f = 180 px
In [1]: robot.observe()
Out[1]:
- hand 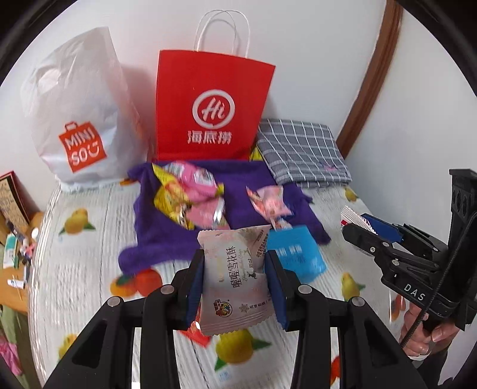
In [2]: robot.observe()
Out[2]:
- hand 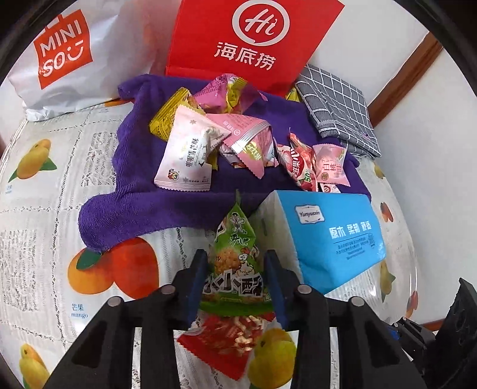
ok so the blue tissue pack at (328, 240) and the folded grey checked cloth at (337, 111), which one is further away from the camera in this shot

the folded grey checked cloth

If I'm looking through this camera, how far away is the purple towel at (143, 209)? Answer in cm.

around 11.8 cm

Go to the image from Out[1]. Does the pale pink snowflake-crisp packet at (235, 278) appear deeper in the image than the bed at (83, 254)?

no

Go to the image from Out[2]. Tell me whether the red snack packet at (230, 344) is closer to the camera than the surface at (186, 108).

yes

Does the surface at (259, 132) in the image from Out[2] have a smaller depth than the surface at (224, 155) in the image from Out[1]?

yes

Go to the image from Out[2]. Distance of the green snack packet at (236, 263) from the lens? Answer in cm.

around 10.4 cm

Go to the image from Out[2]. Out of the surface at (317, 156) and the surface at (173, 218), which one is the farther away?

the surface at (317, 156)

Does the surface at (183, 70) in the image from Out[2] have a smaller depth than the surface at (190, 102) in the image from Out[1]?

yes

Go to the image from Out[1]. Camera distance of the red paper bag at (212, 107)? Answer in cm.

around 31.9 cm

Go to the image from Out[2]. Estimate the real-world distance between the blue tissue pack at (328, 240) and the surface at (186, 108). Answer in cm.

around 16.3 cm

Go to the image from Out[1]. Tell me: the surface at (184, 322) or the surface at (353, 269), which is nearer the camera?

the surface at (184, 322)

